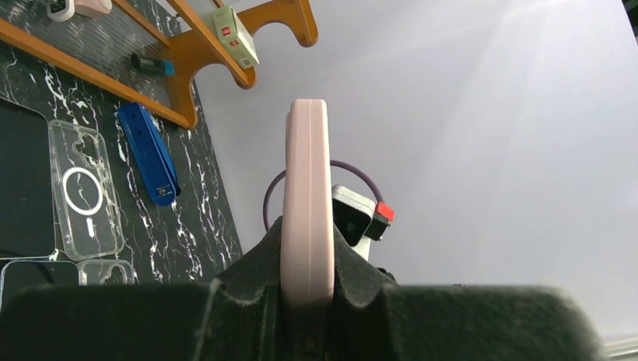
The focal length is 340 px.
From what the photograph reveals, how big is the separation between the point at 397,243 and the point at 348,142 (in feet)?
0.878

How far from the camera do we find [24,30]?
349 mm

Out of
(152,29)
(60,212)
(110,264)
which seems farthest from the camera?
(152,29)

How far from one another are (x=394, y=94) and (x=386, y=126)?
77 mm

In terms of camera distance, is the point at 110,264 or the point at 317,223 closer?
the point at 317,223

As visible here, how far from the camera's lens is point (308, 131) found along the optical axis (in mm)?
107

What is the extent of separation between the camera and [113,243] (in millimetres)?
391

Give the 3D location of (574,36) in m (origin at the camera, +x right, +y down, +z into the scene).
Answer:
(0.573, -0.323, 0.762)

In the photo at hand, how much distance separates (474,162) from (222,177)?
1.974 ft

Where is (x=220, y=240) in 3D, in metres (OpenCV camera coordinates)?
(-0.206, 0.124, 0.696)

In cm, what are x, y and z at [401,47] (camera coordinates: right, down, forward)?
(19.6, -31.3, 80.1)

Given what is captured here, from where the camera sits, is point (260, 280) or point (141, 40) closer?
point (260, 280)

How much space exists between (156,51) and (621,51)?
3.195 ft

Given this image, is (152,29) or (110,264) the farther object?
(152,29)

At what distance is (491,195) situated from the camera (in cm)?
78.2

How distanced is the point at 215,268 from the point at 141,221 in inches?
8.43

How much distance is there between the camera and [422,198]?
2.618 ft

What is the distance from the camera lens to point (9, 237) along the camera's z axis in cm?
27.1

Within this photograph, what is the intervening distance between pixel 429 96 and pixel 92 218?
70.8 centimetres

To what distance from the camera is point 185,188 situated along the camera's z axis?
60.9cm

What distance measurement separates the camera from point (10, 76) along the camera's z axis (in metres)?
0.320

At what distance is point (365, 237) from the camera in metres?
0.293

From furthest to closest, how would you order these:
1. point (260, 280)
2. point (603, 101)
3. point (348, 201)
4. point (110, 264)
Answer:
point (603, 101) > point (110, 264) > point (348, 201) > point (260, 280)
